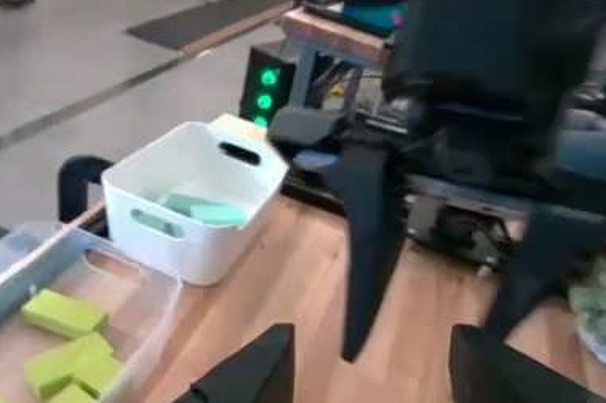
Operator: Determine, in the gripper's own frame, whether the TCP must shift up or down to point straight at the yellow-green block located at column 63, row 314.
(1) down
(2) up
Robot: (1)
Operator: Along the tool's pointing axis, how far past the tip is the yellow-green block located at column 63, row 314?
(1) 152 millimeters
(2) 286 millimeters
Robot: (2)
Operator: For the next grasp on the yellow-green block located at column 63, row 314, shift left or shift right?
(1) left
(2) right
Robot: (1)
